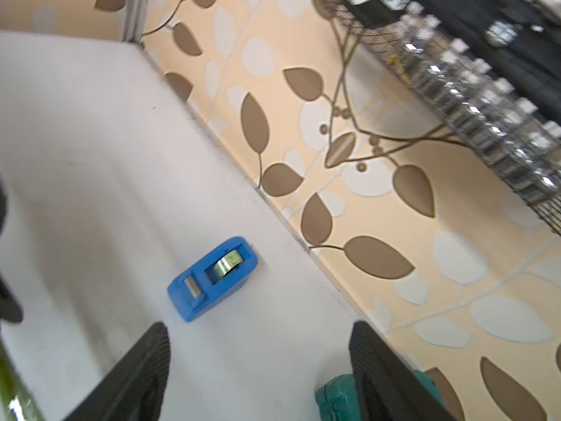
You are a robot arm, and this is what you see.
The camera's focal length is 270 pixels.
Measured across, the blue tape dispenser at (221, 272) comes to 5.6 cm.
